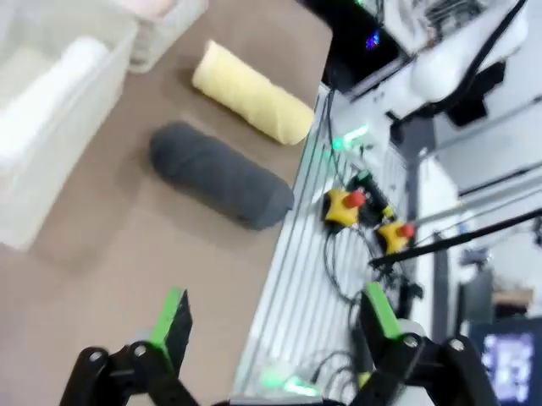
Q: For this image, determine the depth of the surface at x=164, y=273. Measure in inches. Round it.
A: 15
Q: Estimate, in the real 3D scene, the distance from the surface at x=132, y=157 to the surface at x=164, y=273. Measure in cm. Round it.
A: 16
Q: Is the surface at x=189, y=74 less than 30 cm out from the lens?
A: No.
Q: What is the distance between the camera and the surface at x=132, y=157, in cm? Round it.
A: 39
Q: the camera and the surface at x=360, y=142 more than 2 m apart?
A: No.
